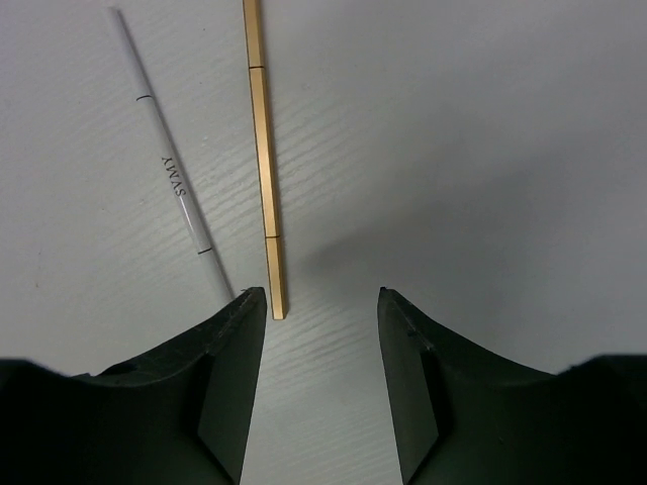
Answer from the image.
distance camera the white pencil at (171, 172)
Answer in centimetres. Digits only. 18.3
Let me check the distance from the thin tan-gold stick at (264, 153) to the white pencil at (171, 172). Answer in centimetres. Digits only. 4.6
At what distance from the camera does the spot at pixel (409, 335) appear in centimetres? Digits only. 9.4
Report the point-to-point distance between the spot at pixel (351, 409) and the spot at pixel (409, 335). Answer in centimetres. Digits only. 11.9
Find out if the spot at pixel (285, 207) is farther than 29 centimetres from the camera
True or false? False.
